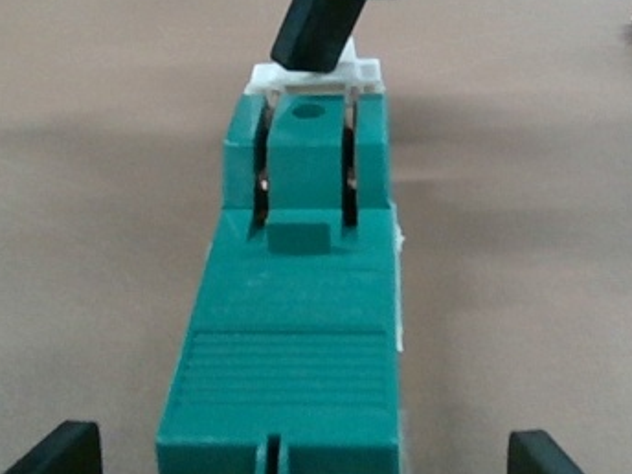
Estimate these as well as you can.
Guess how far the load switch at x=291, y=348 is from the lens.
~13.9 centimeters
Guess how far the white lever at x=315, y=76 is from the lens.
~20.1 centimeters
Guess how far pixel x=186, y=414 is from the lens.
~12.9 centimeters
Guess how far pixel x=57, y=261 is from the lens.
~21.7 centimeters
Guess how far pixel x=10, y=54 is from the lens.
~34.9 centimeters
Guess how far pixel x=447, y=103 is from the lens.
~28.7 centimeters
